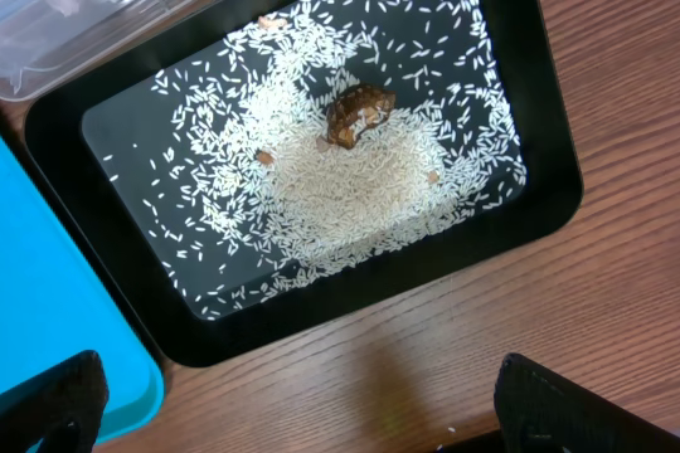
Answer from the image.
The approach-axis offset between the TCP and the brown food scrap located at column 365, row 101 is 0.17 m.
Relative to the jaws, the side-to-side position of the brown food scrap located at column 365, row 101 is 0.04 m to the right.
To bring the tool in line with the black tray located at column 199, row 341, nudge it left.
